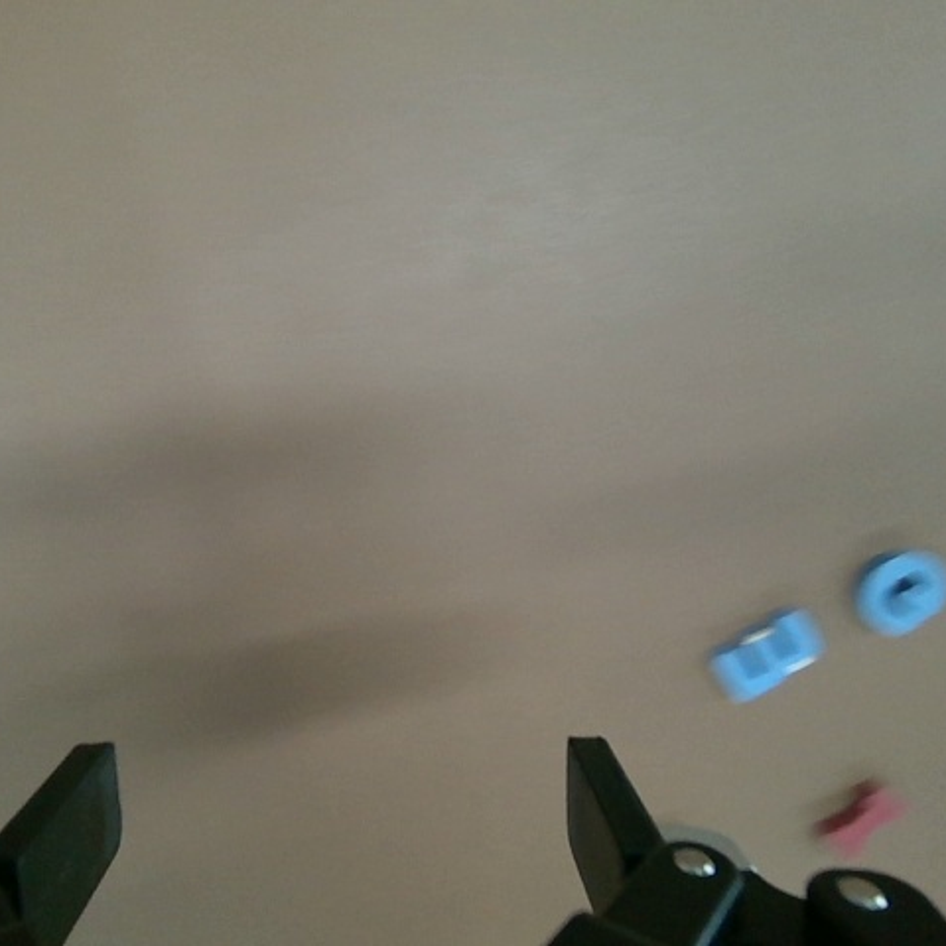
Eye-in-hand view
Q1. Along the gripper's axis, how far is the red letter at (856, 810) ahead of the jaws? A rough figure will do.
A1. 14 cm

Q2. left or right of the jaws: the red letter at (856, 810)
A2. right

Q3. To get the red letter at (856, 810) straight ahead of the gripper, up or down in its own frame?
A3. down

